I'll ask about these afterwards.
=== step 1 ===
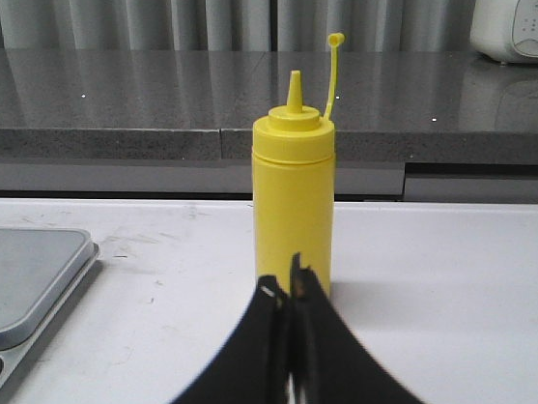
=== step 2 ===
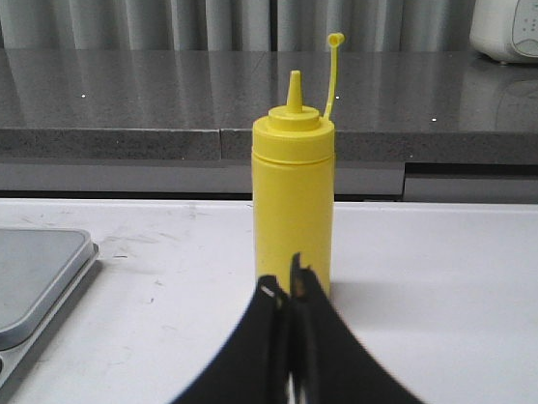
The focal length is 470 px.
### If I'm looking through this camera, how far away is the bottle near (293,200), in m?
0.336 m

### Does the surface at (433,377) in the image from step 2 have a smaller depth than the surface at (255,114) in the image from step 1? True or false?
true

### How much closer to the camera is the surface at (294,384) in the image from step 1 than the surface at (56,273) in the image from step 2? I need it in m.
0.303 m

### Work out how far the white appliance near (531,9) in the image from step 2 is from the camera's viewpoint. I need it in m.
0.833 m

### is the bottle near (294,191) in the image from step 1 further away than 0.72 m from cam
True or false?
false

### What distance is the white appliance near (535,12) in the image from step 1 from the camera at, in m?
0.834 m

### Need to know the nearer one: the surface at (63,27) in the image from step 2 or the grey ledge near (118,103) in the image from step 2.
the grey ledge near (118,103) in the image from step 2

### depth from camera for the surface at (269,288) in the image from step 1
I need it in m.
0.106 m

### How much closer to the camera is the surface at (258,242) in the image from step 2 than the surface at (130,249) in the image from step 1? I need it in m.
0.134 m

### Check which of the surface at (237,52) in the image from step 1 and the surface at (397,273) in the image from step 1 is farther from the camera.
the surface at (237,52) in the image from step 1

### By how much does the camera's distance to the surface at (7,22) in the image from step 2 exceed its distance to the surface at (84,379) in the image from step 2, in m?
0.794 m

